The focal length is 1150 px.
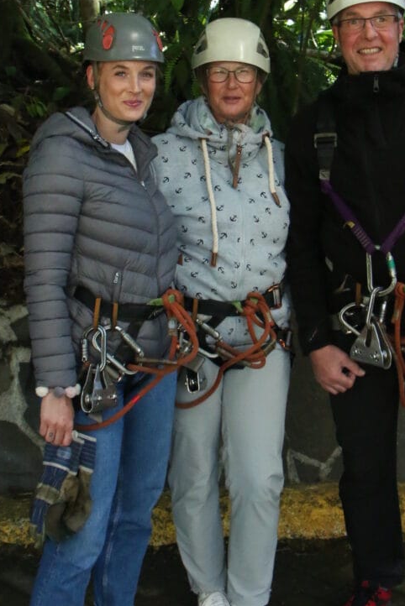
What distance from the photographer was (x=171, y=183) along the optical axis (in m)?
3.62

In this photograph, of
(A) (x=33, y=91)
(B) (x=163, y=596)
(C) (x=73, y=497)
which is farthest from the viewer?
(A) (x=33, y=91)

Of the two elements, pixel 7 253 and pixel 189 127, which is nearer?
pixel 189 127

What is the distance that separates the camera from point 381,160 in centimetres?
358

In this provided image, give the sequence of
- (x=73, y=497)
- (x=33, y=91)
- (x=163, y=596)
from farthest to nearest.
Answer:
(x=33, y=91) → (x=163, y=596) → (x=73, y=497)

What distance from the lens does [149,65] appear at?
3.34m

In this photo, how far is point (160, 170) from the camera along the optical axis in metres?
3.63

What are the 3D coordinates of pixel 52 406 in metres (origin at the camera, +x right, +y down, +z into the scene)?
(-0.41, 0.29, 3.21)

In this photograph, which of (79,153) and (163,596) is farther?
(163,596)

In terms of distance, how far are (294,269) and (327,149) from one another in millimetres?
418

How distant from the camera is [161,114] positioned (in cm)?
540

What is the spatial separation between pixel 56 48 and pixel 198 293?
2.88 meters

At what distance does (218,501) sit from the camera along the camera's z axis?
3.88 metres

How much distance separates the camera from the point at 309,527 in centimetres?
475

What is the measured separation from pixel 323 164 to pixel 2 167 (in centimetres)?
204

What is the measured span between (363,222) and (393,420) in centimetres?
70

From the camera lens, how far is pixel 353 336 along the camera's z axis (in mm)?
3697

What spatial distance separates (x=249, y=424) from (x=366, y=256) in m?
0.66

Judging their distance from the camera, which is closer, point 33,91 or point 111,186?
point 111,186

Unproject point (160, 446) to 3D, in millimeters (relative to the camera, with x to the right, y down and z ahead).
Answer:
(-129, 439, 3534)

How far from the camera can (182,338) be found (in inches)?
140

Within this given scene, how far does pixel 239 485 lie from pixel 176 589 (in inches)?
28.8

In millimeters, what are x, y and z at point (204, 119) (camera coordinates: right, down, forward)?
(7, -586, 3651)
